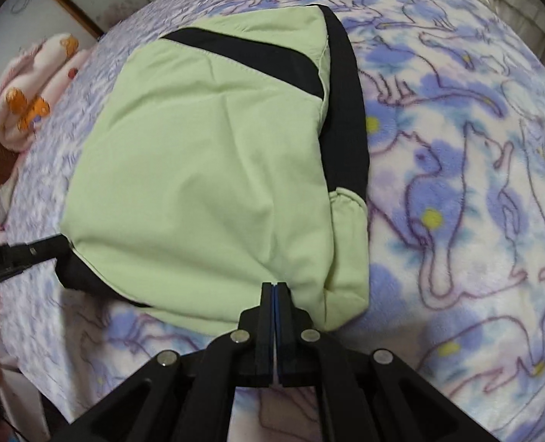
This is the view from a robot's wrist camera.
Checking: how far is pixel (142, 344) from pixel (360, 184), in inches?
roughly 7.9 in
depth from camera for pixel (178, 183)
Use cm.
roughly 13.4 cm
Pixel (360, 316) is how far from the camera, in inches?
roughly 4.4 in
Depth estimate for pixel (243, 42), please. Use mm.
roughly 171 mm
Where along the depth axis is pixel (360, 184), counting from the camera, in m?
roughly 0.123 m
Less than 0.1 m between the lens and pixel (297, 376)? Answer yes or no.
yes
